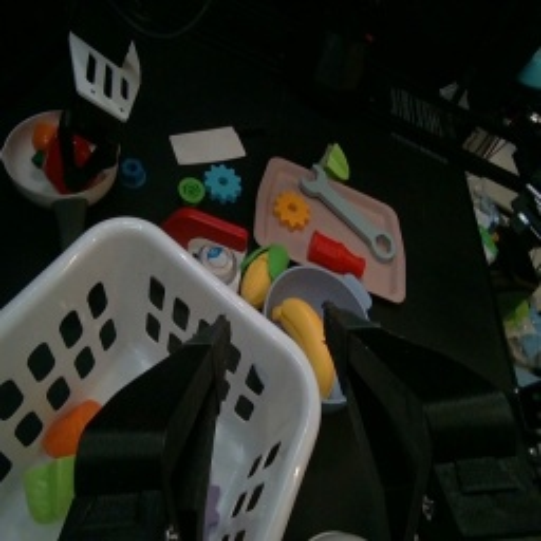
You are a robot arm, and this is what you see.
Query: Tell me how far into the scene the spot at pixel (286, 495) sits, measured from the camera. Roughly is fine. Say it as you would aloud.
Result: eight inches
Query: Tell me how far into the scene the spot at pixel (165, 159) sits, measured from the camera. Roughly is fine. Say it as you would aloud.
Result: nineteen inches
Query: Tell me how far into the scene the spot at pixel (193, 514) sits, measured from the camera. Roughly is fine. Say it as you would aloud.
Result: four inches
Query: Tell me how far into the scene the spot at pixel (320, 294) sits, measured from the camera. Roughly is fine. Say it as you would aloud.
Result: fifteen inches
